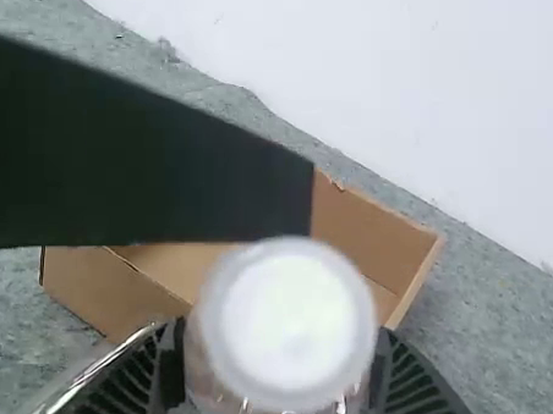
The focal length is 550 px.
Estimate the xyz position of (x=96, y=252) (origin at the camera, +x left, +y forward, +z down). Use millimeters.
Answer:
(77, 234, 19)

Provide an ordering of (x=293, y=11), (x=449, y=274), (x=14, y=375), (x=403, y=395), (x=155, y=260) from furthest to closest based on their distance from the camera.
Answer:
(x=293, y=11)
(x=449, y=274)
(x=155, y=260)
(x=14, y=375)
(x=403, y=395)

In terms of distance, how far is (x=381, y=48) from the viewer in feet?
1.500

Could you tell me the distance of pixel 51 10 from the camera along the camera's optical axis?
55.7 cm

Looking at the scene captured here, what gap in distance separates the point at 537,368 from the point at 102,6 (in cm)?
53.8

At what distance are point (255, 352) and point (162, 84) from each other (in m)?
0.423

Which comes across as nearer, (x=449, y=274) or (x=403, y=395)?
(x=403, y=395)

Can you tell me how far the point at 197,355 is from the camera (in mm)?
116

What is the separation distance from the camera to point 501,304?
1.247 ft

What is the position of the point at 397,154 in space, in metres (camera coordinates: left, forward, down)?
(-0.104, 0.478, -0.045)

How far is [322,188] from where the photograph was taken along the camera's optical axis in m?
0.349

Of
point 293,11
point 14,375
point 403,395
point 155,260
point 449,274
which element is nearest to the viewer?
point 403,395

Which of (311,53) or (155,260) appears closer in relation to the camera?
(155,260)

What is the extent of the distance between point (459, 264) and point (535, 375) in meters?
0.100

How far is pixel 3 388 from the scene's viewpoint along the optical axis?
219mm

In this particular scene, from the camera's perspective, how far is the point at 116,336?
250 millimetres

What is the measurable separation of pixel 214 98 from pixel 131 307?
12.12 inches

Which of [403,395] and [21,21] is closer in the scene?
[403,395]

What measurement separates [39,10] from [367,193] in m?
0.368

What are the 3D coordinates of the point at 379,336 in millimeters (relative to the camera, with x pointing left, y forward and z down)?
(-23, 124, 29)

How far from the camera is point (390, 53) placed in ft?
1.490

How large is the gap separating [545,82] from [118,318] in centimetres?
33.6

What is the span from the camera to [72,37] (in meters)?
0.523
